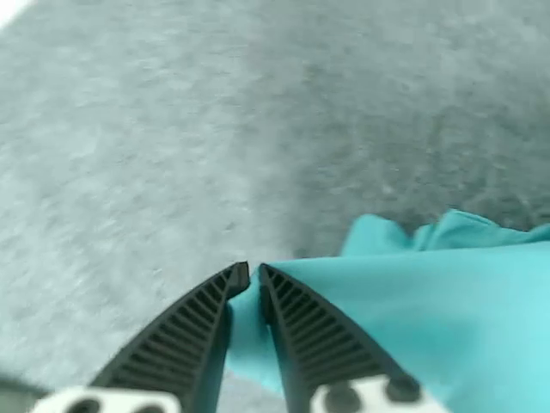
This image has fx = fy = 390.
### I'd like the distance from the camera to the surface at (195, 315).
10 cm

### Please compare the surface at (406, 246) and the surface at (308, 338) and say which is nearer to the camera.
the surface at (308, 338)

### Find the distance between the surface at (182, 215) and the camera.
28 cm

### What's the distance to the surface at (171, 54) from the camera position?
28 cm

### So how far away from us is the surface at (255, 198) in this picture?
27 cm

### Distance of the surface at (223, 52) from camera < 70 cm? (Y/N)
Y

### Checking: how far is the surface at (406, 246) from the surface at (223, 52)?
18 cm

